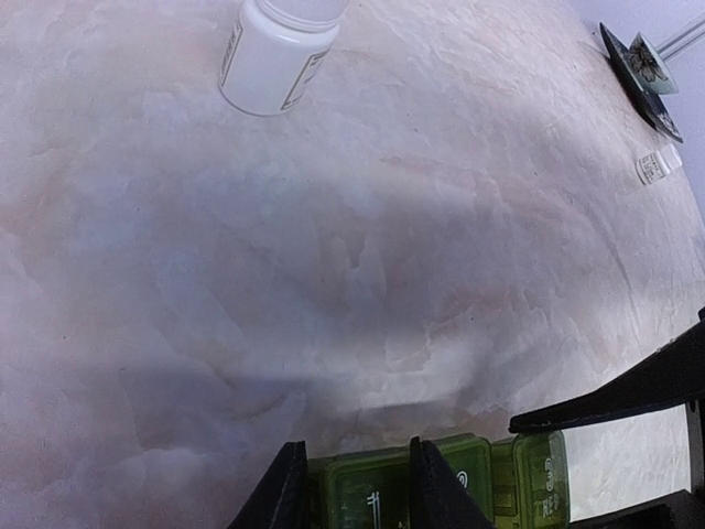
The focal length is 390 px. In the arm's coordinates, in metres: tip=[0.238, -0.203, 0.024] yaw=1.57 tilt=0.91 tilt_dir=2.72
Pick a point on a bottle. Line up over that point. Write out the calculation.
Bottle: at (280, 43)
Going straight down, the gripper lands at: (358, 457)
Offset right in the image ≈ -0.034 m
Offset up in the image ≈ 0.113 m
Image right, in the arm's axes = (cos(yaw), sin(yaw)) = (cos(1.57), sin(1.57)) = (0.001, 1.000)
Image up, in the arm's axes = (-sin(yaw), cos(yaw)) = (-1.000, 0.001)
Move = offset right × image right + offset up × image up = -0.034 × (0.001, 1.000) + 0.113 × (-1.000, 0.001) = (-0.113, -0.034) m
Target = tip + move = (0.238, -0.203) + (-0.113, -0.034) = (0.125, -0.237) m
Length of the move = √((-0.113)² + (-0.034)²) = 0.118 m
Lined up before the move (within 0.02 m)? 0.118 ≥ 0.02, so no
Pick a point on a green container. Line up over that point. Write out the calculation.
Green container: at (530, 463)
Going straight down, the gripper lands at: (358, 457)
Offset right in the image ≈ 0.053 m
Offset up in the image ≈ -0.009 m
Image right, in the arm's axes = (cos(yaw), sin(yaw)) = (cos(1.57), sin(1.57)) = (0.001, 1.000)
Image up, in the arm's axes = (-sin(yaw), cos(yaw)) = (-1.000, 0.001)
Move = offset right × image right + offset up × image up = 0.053 × (0.001, 1.000) + (-0.009) × (-1.000, 0.001) = (0.009, 0.053) m
Target = tip + move = (0.238, -0.203) + (0.009, 0.053) = (0.247, -0.150) m
Length of the move = √(0.009² + 0.053²) = 0.054 m
Lined up before the move (within 0.02 m)? 0.054 ≥ 0.02, so no
